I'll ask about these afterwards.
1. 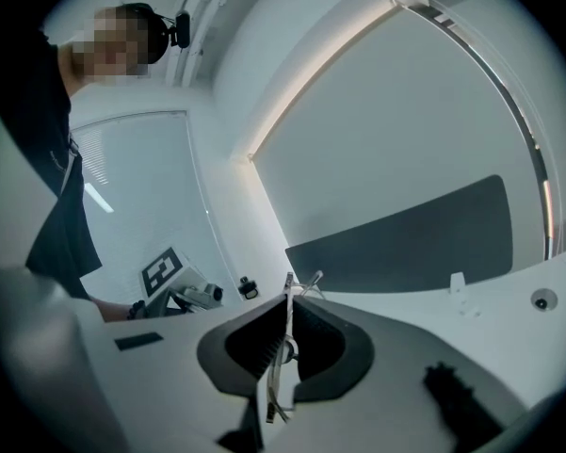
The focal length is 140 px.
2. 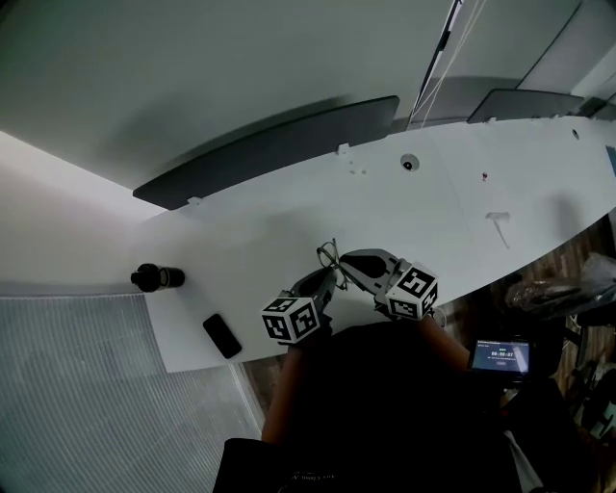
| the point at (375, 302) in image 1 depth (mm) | 367 |
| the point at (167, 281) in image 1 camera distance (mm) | 124 |
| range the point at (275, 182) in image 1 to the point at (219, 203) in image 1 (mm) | 362 |
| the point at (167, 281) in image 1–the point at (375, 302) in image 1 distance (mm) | 515 |
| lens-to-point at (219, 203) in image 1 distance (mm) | 814 |
